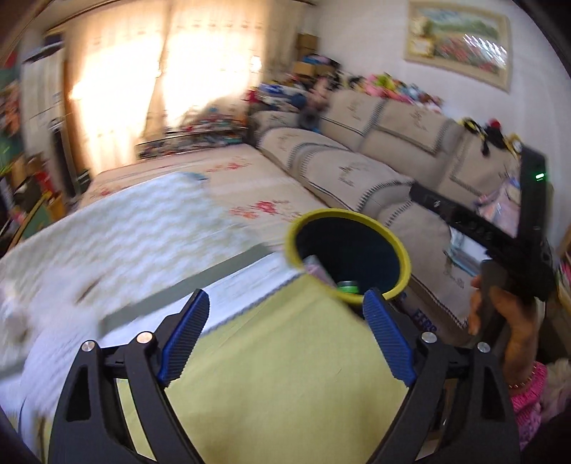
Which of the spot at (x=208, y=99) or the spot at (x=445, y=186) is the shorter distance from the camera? The spot at (x=445, y=186).
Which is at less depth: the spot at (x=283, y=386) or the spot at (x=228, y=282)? The spot at (x=283, y=386).
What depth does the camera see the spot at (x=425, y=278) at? About 31.3 in.
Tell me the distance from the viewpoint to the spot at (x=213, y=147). About 88.7 in.
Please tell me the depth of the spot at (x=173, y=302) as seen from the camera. About 8.1 in.
